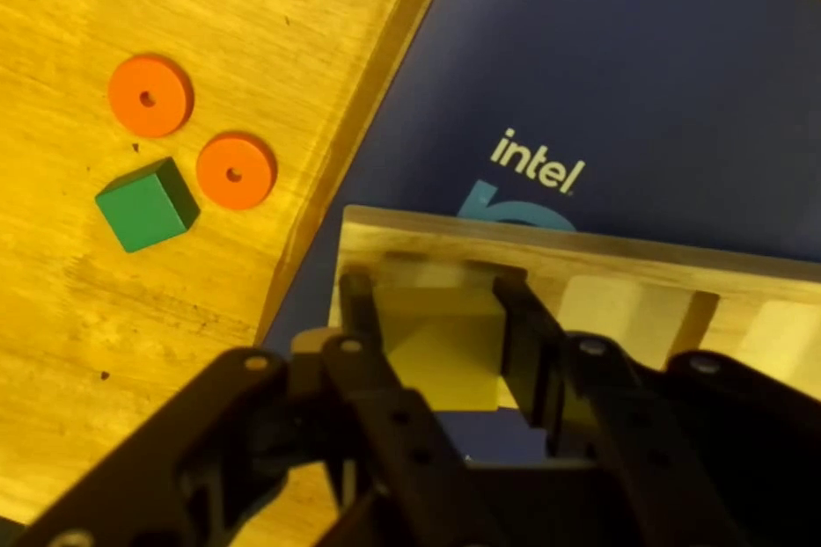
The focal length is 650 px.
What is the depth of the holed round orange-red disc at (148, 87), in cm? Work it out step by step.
Physical size ≈ 3.6 cm
Opposite edges: (140, 55), (160, 135)
Apparent size = √((160 − 140)² + (135 − 55)²) = 82 px
Depth = focal length × physical size ÷ apparent size = 650 × 3.6 ÷ 82 = 28.5 cm
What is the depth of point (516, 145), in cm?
16.9
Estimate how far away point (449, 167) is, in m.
0.173
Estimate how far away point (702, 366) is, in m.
0.119
